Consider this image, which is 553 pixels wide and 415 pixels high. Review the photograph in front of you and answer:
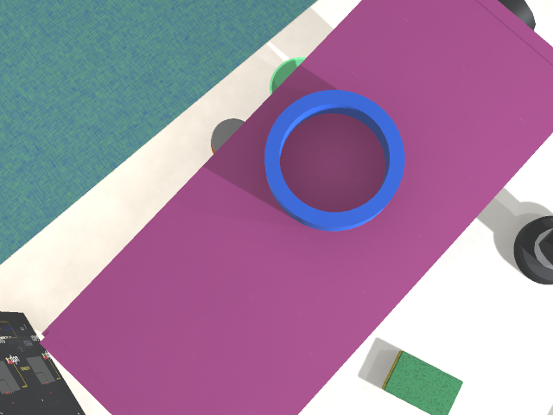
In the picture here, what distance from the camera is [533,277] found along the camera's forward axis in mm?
1111

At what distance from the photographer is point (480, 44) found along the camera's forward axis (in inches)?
22.79

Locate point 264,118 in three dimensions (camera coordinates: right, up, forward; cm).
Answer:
(-0.8, 6.4, 57.2)

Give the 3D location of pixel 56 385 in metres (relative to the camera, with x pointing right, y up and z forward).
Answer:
(-0.299, -0.241, 1.073)

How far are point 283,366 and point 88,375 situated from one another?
13.5 cm

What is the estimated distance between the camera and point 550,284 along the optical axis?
44.40 inches

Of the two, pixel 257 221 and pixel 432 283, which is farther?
pixel 432 283

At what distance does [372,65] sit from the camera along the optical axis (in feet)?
1.895

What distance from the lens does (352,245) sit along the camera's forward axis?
0.558 metres

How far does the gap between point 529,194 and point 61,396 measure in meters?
0.718

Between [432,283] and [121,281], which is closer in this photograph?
[121,281]

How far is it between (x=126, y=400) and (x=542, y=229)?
2.452 feet

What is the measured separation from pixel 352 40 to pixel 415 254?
6.42 inches

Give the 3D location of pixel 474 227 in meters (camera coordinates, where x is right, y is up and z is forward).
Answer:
(0.288, -0.029, 1.147)

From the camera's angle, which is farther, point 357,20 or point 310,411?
point 310,411

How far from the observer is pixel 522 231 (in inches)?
44.23

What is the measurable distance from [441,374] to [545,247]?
229 millimetres

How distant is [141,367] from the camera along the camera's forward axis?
0.547 metres

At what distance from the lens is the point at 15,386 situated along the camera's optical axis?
3.042ft

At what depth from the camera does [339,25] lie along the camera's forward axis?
0.582 meters

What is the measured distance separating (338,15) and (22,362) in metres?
0.670
